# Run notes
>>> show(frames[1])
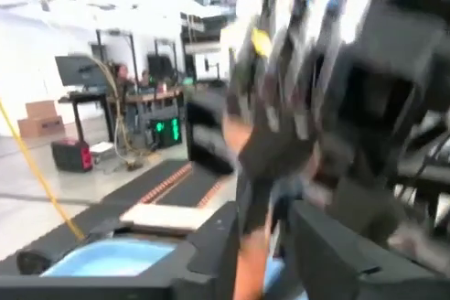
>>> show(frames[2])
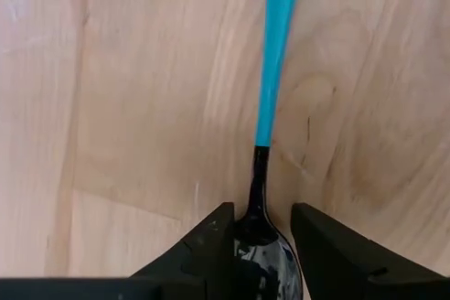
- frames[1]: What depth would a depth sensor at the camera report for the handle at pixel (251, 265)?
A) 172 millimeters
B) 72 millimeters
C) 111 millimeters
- C
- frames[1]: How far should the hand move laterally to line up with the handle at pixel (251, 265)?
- left by 5 millimeters
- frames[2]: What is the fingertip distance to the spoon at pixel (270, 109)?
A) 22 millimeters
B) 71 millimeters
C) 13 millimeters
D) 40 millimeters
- D
